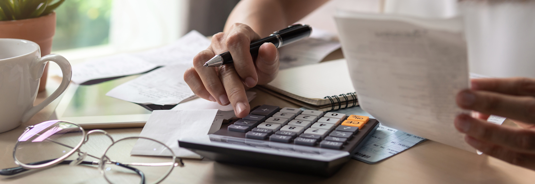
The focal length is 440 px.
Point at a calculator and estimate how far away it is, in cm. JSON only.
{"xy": [287, 140], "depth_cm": 34.4}
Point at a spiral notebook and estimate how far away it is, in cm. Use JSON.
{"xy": [315, 85], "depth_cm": 49.1}
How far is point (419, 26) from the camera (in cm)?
29.2
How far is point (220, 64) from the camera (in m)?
0.456
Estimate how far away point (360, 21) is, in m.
0.308
